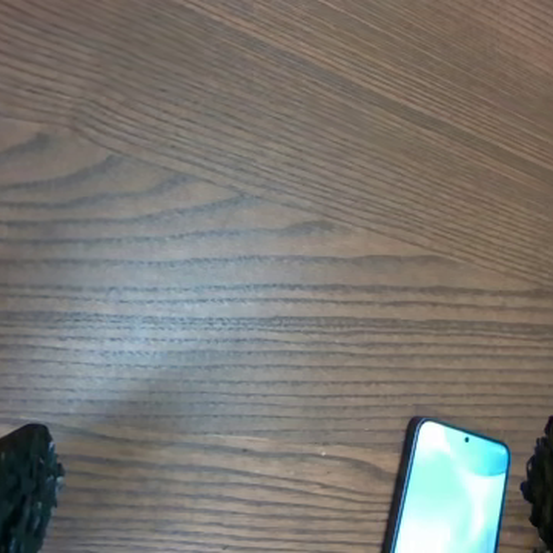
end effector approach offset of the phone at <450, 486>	131 mm.
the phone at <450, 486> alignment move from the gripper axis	Right 84 mm; down 158 mm.
